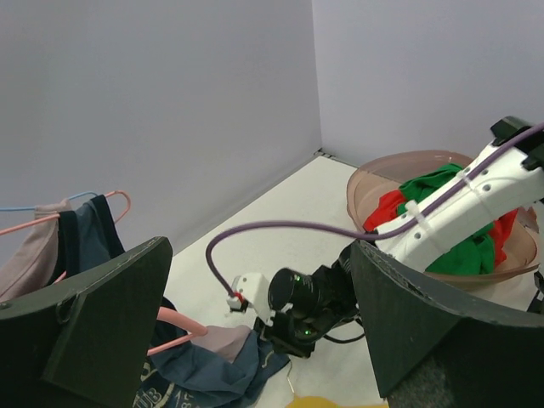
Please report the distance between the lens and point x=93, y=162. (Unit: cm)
~69.1 cm
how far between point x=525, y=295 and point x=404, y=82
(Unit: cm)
~56.4 cm
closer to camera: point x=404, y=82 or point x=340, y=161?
point x=404, y=82
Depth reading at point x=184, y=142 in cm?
~81.8 cm
